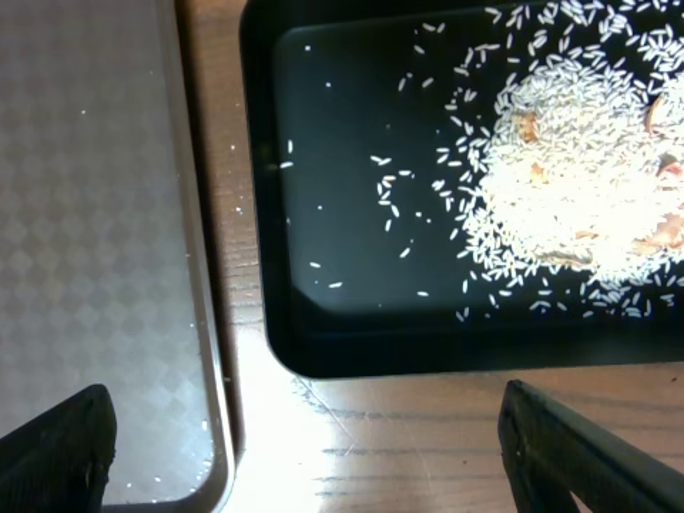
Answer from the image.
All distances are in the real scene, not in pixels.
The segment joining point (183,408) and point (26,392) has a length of 3.8 in.
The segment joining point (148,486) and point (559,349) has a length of 9.8 in.
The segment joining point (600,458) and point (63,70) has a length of 11.2 in.
